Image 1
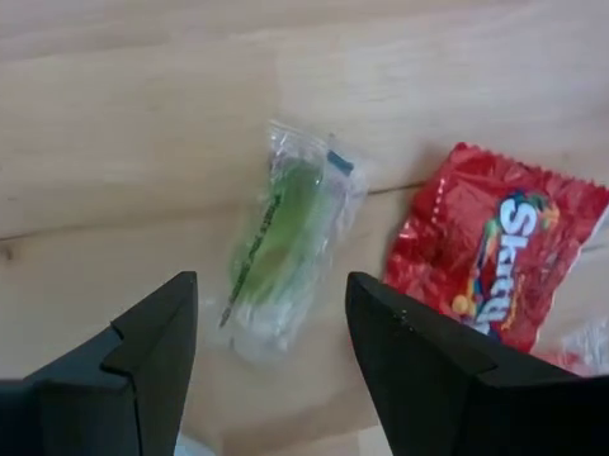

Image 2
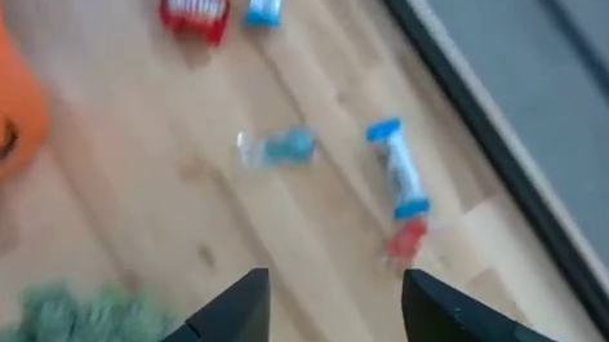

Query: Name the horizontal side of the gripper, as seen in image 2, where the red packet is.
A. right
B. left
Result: B.
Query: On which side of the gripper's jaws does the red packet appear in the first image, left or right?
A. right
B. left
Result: A.
